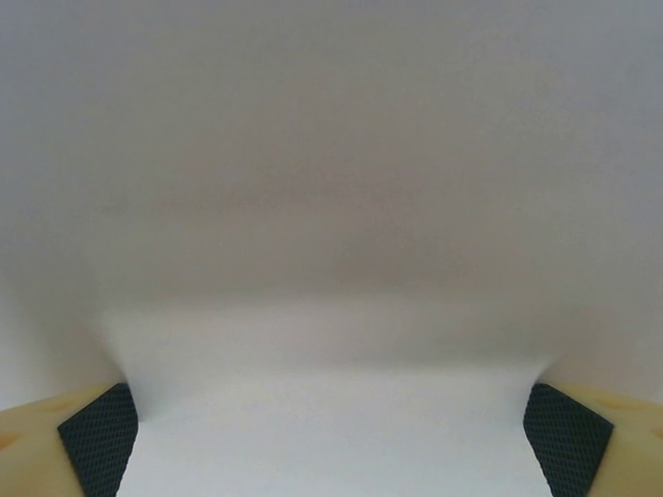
**Question:** Check whether the distance from the camera to pixel 223,406 is below 2 in.
**Answer:** no

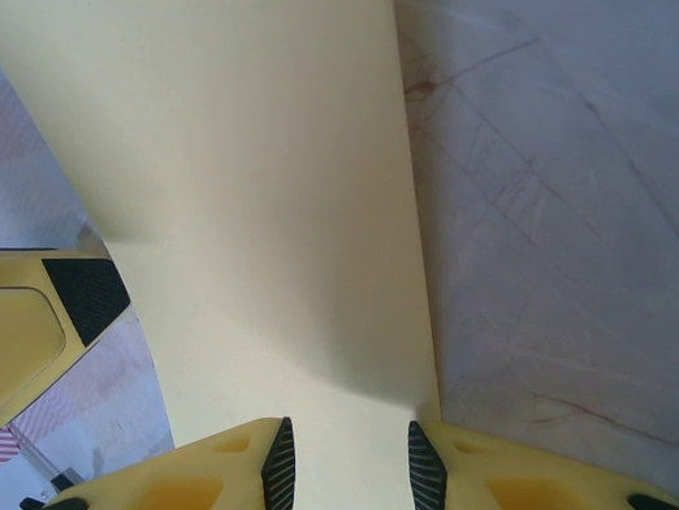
**Question:** Check whether the distance from the camera to pixel 288,223 is below 5 in.
**Answer:** yes

